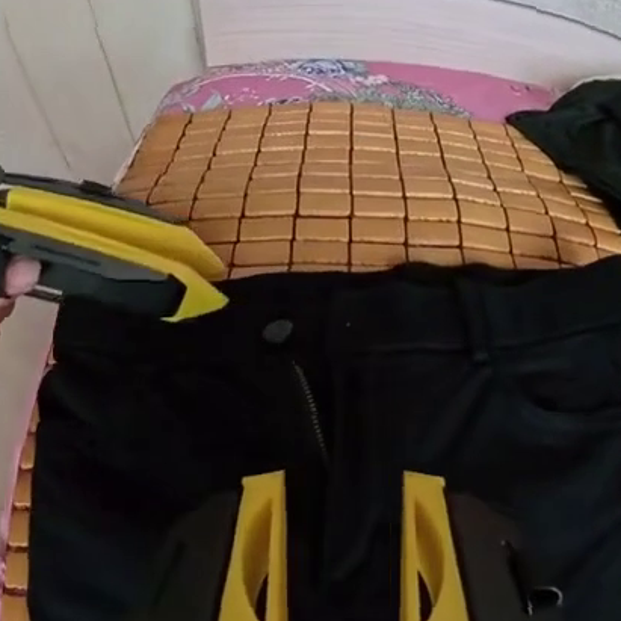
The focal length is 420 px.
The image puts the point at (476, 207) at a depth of 13.5 in.
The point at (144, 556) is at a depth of 6.9 in.
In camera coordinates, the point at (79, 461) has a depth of 8.3 in.
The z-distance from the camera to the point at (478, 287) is 10.3 in.
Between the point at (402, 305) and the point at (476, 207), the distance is 5.6 in.
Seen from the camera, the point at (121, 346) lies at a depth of 10.0 in.
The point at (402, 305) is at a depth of 10.2 in.
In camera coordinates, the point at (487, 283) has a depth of 10.5 in.
